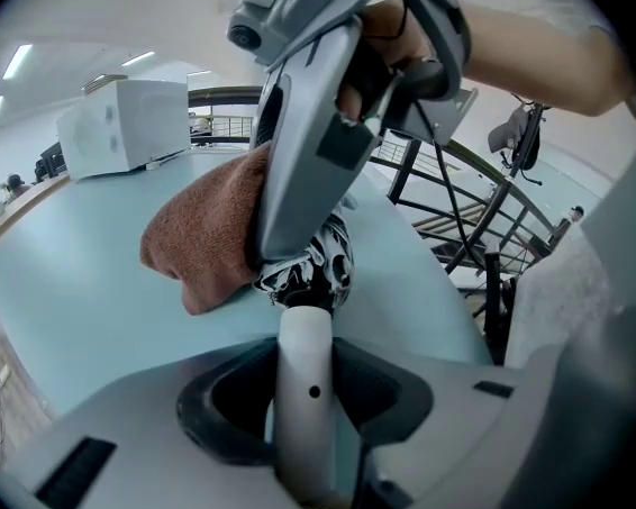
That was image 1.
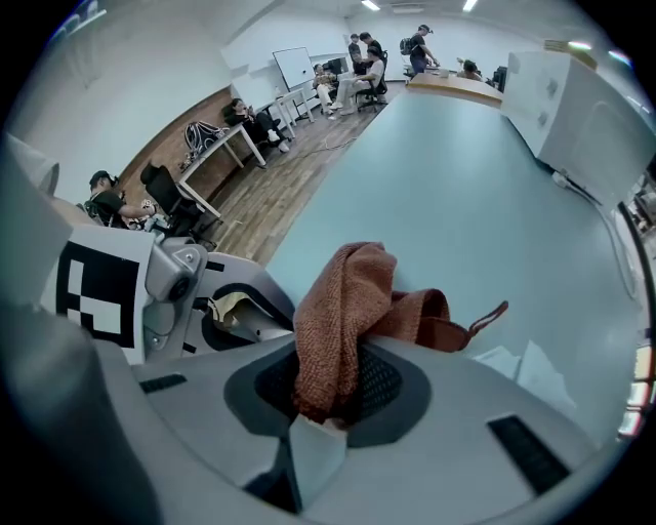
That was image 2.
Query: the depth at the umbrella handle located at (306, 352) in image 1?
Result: That's 8.6 centimetres.
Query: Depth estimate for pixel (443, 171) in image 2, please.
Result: Around 20.6 centimetres.
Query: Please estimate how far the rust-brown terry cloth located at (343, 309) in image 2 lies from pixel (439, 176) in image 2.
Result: roughly 25.9 centimetres
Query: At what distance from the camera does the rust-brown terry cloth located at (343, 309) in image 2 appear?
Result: It's 8.7 centimetres away.
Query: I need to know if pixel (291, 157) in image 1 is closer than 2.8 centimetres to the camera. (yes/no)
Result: no
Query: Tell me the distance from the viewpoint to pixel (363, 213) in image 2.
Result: Somewhere near 21.0 centimetres.
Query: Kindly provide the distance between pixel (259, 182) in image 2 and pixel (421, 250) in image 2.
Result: 254.3 centimetres or so.
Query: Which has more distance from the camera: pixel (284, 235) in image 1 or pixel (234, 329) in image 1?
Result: Pixel (234, 329) in image 1, by depth.
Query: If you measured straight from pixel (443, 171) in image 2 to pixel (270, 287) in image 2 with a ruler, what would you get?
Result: Approximately 30.5 centimetres.
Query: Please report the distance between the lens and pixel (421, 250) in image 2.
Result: Maybe 16.2 centimetres.
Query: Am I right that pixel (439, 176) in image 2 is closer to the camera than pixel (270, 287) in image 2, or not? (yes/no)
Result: no
